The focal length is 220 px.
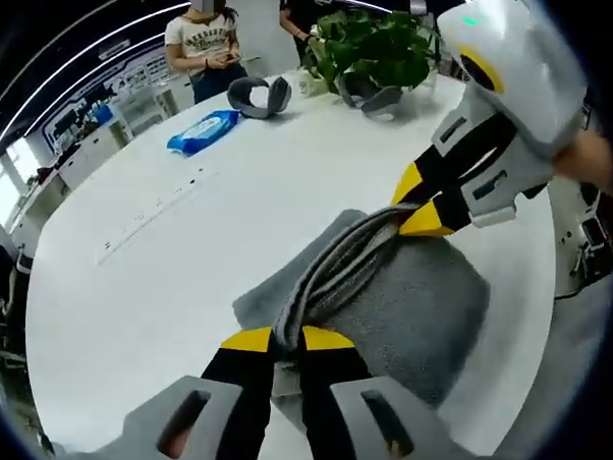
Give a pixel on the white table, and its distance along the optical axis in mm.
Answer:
(180,256), 235 mm

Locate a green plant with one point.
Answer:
[379, 43]

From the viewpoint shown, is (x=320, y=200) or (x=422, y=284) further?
(x=320, y=200)

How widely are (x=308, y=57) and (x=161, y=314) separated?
668 mm

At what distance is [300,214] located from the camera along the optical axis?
26.1 centimetres

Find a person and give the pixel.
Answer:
[206, 38]

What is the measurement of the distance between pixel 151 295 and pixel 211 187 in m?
0.189

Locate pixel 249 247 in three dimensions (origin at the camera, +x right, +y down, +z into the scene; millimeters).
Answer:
(-63, 20, 237)

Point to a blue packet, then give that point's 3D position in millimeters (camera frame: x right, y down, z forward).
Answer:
[205, 131], at (-228, -225, 416)

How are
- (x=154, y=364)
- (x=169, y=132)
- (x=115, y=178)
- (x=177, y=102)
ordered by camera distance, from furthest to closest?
1. (x=177, y=102)
2. (x=169, y=132)
3. (x=115, y=178)
4. (x=154, y=364)

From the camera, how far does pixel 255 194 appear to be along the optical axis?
0.292 meters

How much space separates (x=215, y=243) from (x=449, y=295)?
0.246 metres

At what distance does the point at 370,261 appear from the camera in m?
0.145

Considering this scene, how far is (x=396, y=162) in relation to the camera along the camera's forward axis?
0.317m

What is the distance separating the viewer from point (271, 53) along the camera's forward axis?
2085 millimetres

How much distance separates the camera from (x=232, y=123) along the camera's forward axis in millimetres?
461

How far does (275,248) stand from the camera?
233 mm

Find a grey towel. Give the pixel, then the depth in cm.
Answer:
(414,312), 12.2 cm

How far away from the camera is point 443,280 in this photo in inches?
5.15

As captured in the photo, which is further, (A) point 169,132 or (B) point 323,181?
(A) point 169,132

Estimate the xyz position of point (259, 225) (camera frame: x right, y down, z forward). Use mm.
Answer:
(-57, -6, 256)

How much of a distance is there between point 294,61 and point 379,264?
9.813 feet
